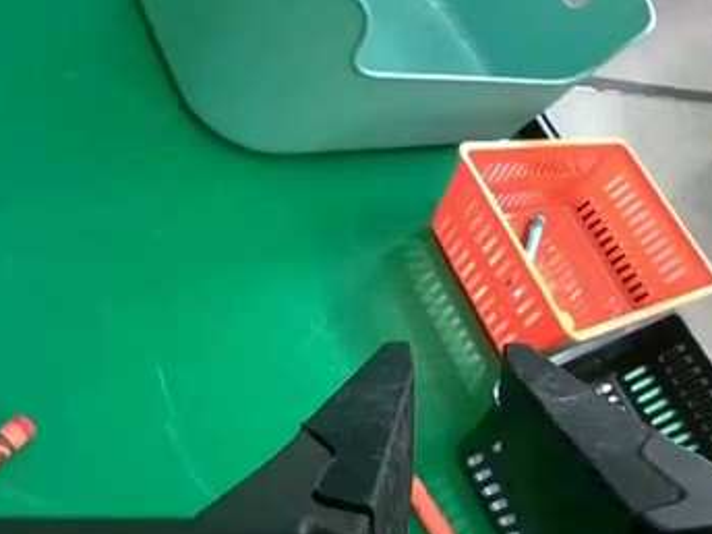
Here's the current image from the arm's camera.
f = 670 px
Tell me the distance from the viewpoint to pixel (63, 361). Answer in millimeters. 250
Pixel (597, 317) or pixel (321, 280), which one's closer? pixel (321, 280)
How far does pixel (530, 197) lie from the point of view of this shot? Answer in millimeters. 413
